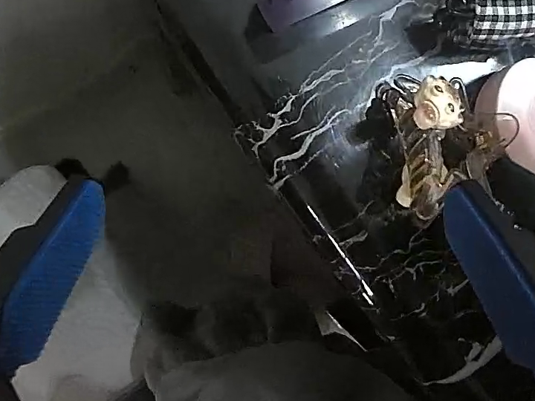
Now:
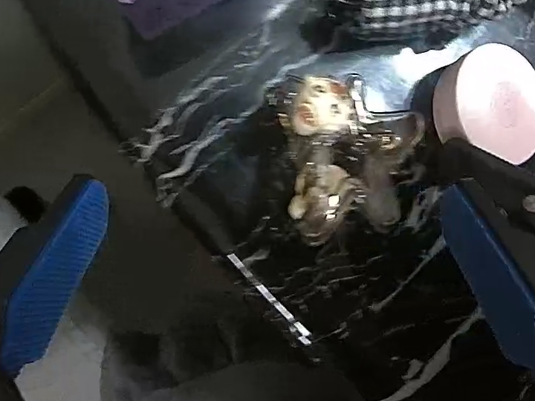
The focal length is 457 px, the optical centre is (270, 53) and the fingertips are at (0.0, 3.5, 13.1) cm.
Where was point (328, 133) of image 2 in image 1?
[441, 129]
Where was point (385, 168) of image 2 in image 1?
[482, 164]
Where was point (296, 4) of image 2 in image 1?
[404, 9]
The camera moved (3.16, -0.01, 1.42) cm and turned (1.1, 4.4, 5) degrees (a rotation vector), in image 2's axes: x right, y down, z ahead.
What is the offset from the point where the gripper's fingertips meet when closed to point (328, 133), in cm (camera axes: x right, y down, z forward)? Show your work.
Match in image 1: (441, 129)
Lens distortion: too large to triangulate
Depth by eye ≈ 13.6 cm
Right of the camera = (x - centre x) * depth / focal length = (328 - 270) * 13.6 / 457 = 1.7 cm
Down from the camera = (y - centre y) * depth / focal length = (133 - 53) * 13.6 / 457 = 2.4 cm
Offset = (right, down, depth) - fingertips = (1.7, 2.4, 13.6) - (0.0, 3.5, 13.1) = (1.7, -1.1, 0.5) cm
If I closed now, would that point be between the fingertips? maybe
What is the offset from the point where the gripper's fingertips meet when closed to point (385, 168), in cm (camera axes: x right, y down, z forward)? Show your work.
Match in image 1: (482, 164)
Lens distortion: too large to triangulate
Depth by eye ≈ 14.7 cm
Right of the camera ≈ 3.9 cm
Down from the camera ≈ 3.9 cm
Offset = (right, down, depth) - fingertips = (3.9, 3.9, 14.7) - (0.0, 3.5, 13.1) = (3.9, 0.4, 1.6) cm
If I closed now, would that point be between the fingertips? maybe
